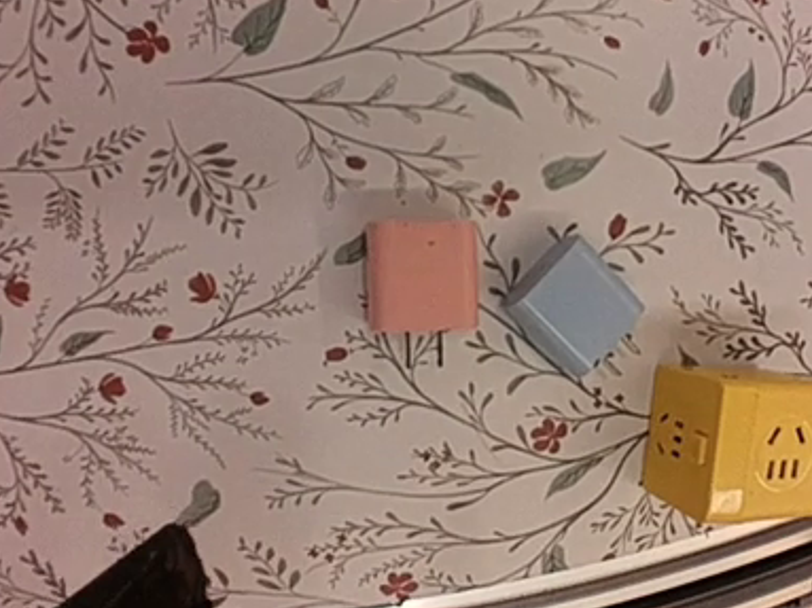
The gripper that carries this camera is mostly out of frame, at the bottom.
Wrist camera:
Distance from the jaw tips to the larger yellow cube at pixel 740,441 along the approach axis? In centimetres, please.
Roughly 13.7 cm ahead of the tips.
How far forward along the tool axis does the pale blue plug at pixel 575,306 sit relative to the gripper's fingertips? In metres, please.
About 0.178 m.
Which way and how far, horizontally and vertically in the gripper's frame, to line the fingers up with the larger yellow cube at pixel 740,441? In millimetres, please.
Move the gripper 89 mm right and 105 mm down.
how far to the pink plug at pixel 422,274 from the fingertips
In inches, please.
7.1 in in a straight line.
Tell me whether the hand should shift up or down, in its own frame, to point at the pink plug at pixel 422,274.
For pointing at the pink plug at pixel 422,274, the required vertical shift in the tool frame is down.
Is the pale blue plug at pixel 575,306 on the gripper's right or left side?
Right!
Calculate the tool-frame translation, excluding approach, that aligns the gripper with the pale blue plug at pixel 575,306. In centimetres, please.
The alignment correction needed for the pale blue plug at pixel 575,306 in the gripper frame is 2.5 cm right and 6.6 cm down.
